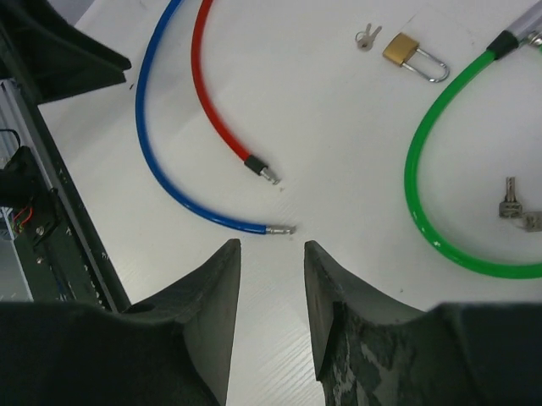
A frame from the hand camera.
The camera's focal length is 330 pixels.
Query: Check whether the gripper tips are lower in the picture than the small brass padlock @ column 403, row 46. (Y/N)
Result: Y.
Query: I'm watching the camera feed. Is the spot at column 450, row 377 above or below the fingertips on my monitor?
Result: Below.
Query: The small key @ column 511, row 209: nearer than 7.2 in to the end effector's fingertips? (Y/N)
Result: N.
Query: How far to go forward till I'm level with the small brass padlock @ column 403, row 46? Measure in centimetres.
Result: 28.4
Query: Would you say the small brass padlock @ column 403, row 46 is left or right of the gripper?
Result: right
